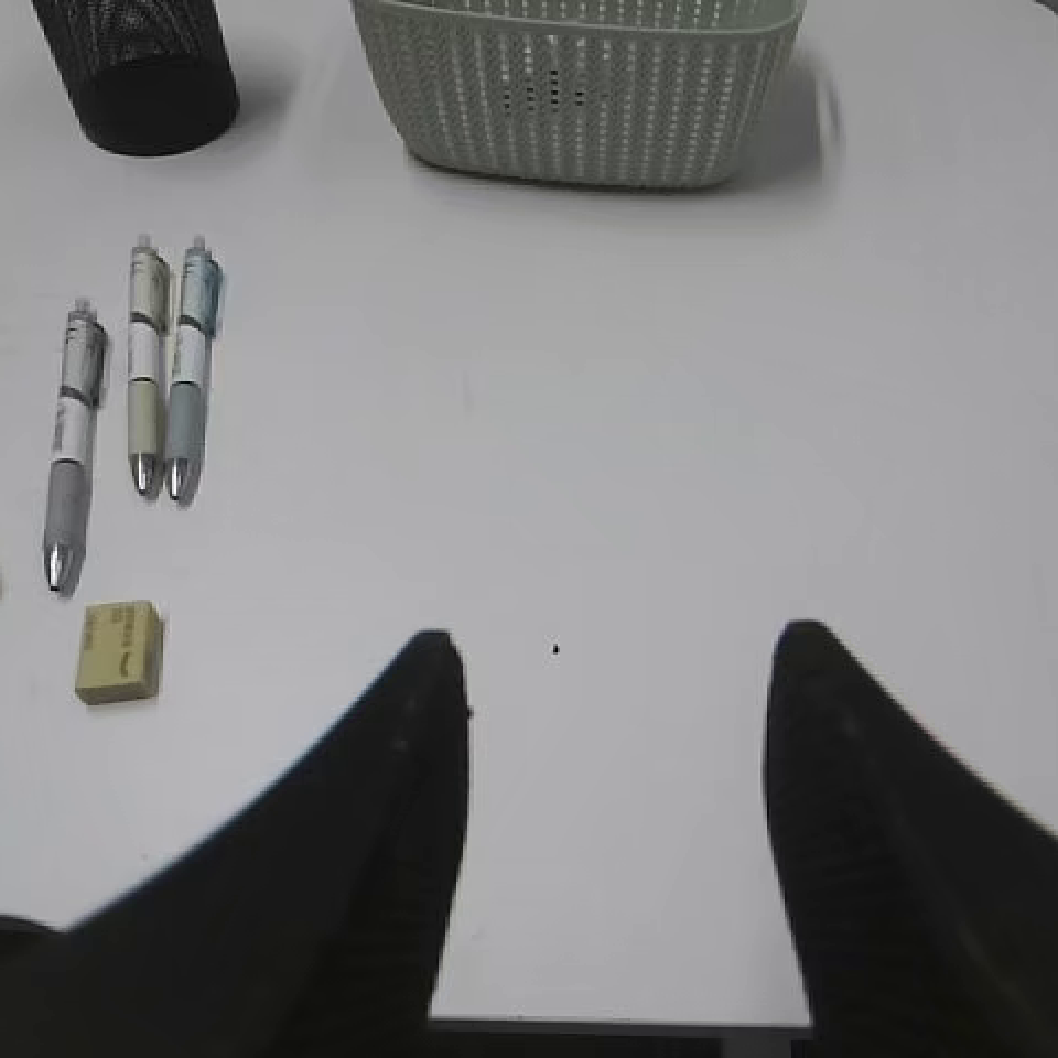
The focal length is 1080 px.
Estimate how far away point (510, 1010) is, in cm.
29.9
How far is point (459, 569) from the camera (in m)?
0.38
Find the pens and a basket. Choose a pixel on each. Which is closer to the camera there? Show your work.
Pens: pixel (135, 386), depth ≈ 41.2 cm
Basket: pixel (576, 89), depth ≈ 46.1 cm
Depths: 41.2 < 46.1
Closer: pens
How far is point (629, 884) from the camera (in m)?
0.32
